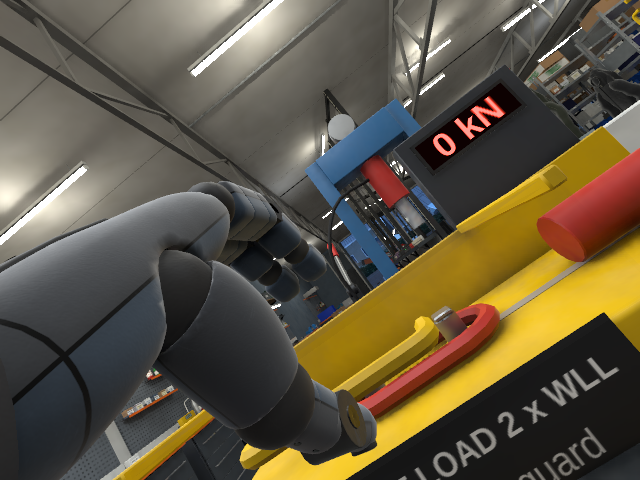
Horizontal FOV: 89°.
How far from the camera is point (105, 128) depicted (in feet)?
9.01

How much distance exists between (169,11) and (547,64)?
5344mm

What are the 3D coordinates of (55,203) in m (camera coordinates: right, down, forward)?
(-2.535, -0.350, 3.095)

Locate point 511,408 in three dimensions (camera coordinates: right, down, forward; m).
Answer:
(0.117, 0.103, 0.197)

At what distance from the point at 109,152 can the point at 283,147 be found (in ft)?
7.78

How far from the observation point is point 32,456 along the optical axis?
0.138 ft

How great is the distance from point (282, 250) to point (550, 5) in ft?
30.00

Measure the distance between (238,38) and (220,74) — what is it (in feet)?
1.63

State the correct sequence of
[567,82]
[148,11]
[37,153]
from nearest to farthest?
1. [148,11]
2. [37,153]
3. [567,82]

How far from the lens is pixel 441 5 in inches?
165.66

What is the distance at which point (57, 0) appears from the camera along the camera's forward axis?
1.86m

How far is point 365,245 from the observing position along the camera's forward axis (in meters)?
1.05

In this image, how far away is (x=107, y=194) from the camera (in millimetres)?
3413

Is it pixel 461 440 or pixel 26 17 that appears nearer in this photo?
pixel 461 440

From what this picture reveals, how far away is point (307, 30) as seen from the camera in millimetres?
3189

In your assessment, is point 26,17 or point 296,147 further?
point 296,147

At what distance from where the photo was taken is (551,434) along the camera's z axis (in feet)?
0.63

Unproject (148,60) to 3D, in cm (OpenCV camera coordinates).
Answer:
(-131.6, -137.8, 247.9)

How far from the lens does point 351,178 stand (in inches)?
44.95

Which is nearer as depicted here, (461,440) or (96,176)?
(461,440)

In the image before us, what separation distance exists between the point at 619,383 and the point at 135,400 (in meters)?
4.49

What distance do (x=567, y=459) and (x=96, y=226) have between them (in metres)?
0.26

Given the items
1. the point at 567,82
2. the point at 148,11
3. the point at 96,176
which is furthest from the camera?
the point at 567,82
